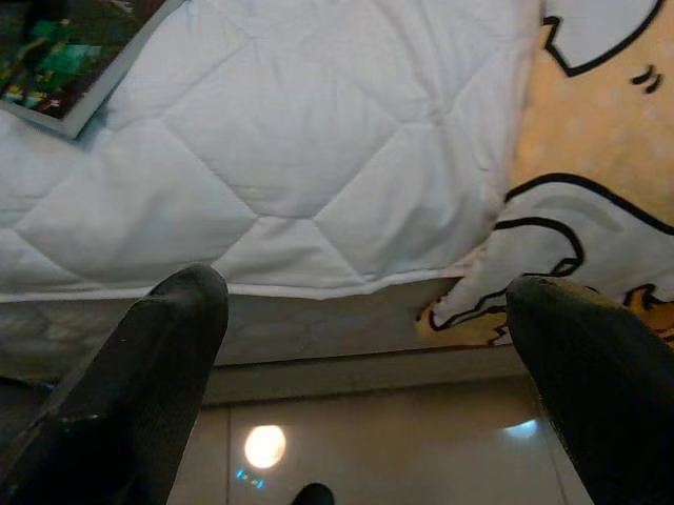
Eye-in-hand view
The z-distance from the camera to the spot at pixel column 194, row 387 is 8.0 centimetres.
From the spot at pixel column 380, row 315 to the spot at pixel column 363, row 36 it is 23.3 centimetres.
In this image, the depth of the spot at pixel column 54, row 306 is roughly 33.4 centimetres.
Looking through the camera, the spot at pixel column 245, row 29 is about 30.6 centimetres away.
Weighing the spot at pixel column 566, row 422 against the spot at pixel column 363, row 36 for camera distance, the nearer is the spot at pixel column 566, row 422.
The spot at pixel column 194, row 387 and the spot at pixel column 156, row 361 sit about 1.9 centimetres from each other.
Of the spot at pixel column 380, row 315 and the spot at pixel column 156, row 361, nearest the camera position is the spot at pixel column 156, row 361.
